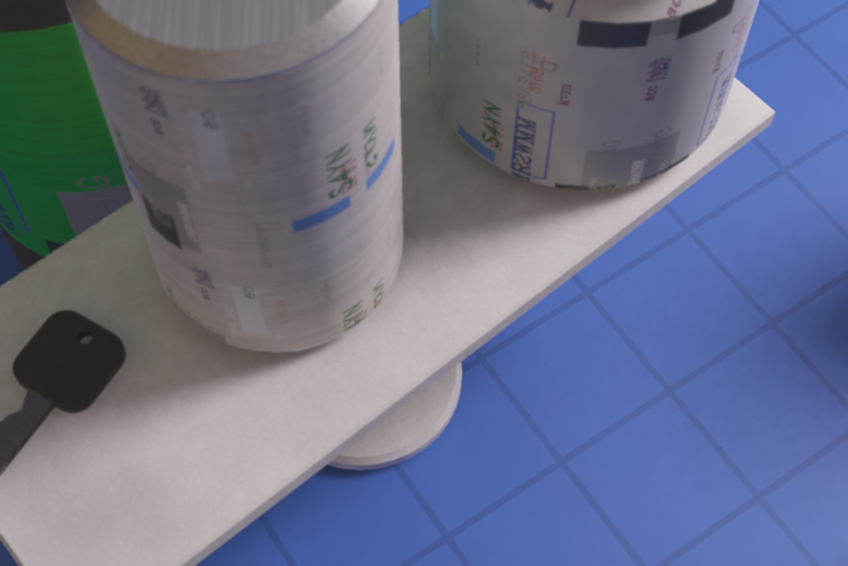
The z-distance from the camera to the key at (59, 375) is 35.3 cm.
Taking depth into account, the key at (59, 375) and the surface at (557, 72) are 14.7 cm apart.
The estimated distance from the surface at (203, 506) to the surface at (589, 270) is 19.0 cm.
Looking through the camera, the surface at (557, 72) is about 33.5 cm away.
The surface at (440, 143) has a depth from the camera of 39.2 cm.
